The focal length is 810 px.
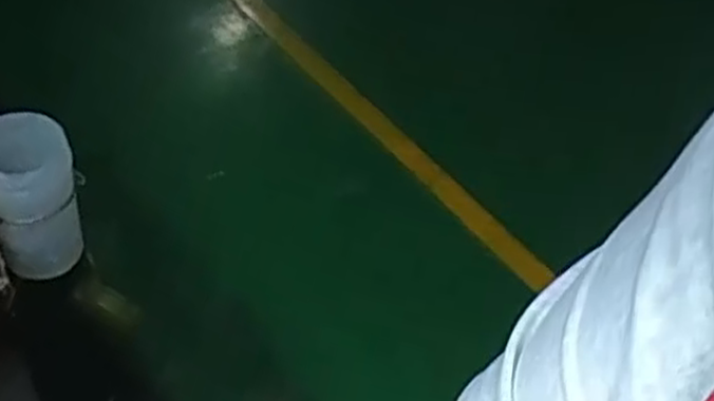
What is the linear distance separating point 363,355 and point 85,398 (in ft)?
1.976

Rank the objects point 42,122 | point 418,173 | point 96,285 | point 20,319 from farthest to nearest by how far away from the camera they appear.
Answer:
point 418,173, point 20,319, point 96,285, point 42,122

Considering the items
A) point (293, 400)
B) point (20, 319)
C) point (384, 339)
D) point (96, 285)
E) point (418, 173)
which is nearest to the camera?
point (96, 285)

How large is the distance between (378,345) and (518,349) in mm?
1304

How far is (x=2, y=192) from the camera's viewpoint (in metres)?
0.612

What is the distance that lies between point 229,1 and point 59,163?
197.0 centimetres

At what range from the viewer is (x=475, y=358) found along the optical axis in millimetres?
1526

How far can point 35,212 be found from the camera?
0.638 metres

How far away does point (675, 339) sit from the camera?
0.216 m

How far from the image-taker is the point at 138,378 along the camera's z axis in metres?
1.171

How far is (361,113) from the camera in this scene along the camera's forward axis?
6.895ft

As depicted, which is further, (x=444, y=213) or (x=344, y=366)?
(x=444, y=213)

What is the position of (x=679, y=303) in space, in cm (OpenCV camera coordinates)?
(8.4, 2.7, 21.7)

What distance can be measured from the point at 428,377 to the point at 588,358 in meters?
1.347

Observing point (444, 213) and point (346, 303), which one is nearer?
point (346, 303)

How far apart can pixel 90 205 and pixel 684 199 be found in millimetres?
1408

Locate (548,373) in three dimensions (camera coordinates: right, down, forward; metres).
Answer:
(0.060, 0.054, 0.258)

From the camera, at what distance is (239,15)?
251.5 cm

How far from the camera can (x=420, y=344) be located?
1.529 m

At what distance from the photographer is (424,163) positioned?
75.33 inches

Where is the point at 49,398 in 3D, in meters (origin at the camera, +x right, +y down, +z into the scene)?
(-0.437, 0.281, 1.130)

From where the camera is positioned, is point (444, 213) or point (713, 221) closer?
point (713, 221)

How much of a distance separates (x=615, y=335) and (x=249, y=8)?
236.5 cm
